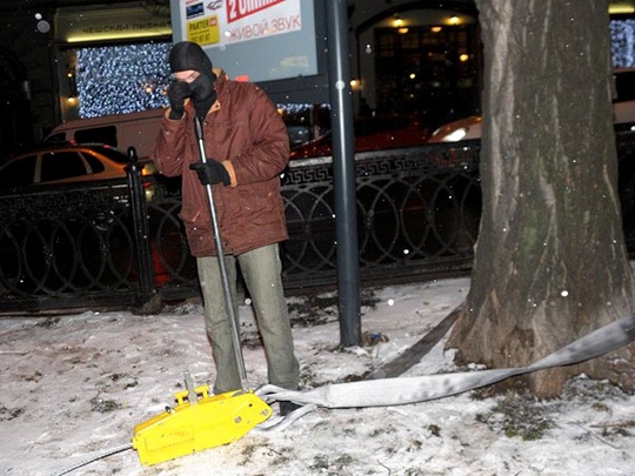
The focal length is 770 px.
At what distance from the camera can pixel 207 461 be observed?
12.2 ft

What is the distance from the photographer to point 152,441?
12.0ft

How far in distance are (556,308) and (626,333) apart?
39cm

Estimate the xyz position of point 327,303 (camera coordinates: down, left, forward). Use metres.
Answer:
(0.57, -0.09, 6.61)

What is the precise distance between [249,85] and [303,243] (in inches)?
127

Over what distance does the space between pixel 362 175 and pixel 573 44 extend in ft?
10.1

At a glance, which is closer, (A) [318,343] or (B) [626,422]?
(B) [626,422]

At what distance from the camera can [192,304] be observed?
6.88 metres

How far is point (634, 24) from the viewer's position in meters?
27.0

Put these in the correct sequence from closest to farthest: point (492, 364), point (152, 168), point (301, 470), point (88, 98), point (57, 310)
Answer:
1. point (301, 470)
2. point (492, 364)
3. point (57, 310)
4. point (152, 168)
5. point (88, 98)

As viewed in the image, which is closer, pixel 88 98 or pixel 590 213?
pixel 590 213

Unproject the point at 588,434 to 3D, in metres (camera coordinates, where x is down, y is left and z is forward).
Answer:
(0.95, -1.31, 3.73)

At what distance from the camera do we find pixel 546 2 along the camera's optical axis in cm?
403

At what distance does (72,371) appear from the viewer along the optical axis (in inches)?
209

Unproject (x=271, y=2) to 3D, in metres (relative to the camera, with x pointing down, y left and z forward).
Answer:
(-1.54, 0.30, 5.04)

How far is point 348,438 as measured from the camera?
3.87m

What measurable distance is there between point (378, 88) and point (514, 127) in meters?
23.0

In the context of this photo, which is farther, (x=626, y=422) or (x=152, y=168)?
(x=152, y=168)

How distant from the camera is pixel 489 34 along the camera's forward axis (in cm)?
430

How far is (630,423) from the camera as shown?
3788 millimetres

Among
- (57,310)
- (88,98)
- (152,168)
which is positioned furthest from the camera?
(88,98)

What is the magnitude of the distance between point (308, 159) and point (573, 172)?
3.02m

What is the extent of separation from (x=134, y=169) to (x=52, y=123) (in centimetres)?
2106
